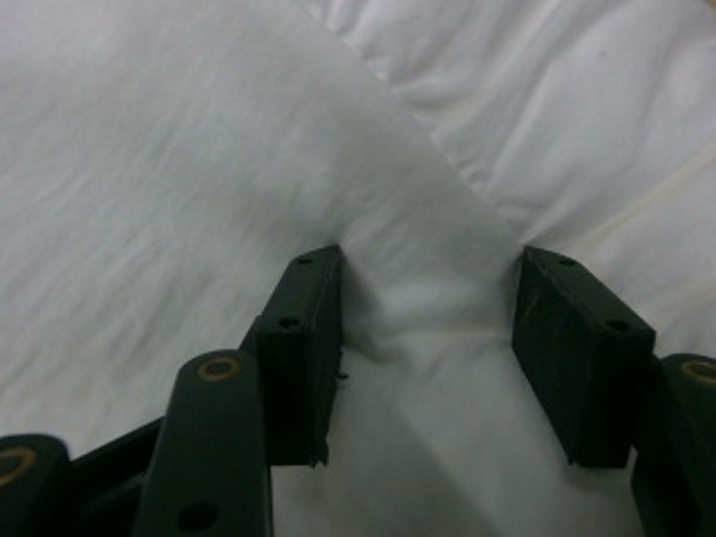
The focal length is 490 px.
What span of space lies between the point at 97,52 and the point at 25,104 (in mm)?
28

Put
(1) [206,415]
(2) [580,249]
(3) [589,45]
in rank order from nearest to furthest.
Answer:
(1) [206,415] → (2) [580,249] → (3) [589,45]

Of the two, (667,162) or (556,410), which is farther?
(667,162)

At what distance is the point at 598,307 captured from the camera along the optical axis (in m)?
0.07

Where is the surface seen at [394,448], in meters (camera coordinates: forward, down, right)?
(0.098, 0.036, 0.008)

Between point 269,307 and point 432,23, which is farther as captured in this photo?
point 432,23

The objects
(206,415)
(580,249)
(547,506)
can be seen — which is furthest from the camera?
(580,249)

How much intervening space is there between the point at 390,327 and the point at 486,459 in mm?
34

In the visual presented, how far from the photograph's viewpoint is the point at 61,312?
4.74 inches

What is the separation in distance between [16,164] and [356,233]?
0.350 ft

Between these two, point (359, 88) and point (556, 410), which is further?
point (359, 88)

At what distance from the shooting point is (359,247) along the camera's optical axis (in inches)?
4.74

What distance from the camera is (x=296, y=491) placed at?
9.5 centimetres

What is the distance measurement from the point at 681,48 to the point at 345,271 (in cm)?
13.1

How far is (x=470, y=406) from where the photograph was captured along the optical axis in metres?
0.10

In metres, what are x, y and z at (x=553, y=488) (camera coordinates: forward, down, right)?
(0.090, 0.042, 0.037)

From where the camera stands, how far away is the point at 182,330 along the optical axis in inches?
4.66

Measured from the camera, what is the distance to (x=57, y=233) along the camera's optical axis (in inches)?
5.18

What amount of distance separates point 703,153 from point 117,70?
0.19 metres

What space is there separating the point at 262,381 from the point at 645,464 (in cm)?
5.7

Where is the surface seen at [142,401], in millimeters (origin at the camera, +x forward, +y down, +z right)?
(112, 30, -49)

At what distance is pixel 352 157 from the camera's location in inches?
5.13

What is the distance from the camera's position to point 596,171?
5.28 inches
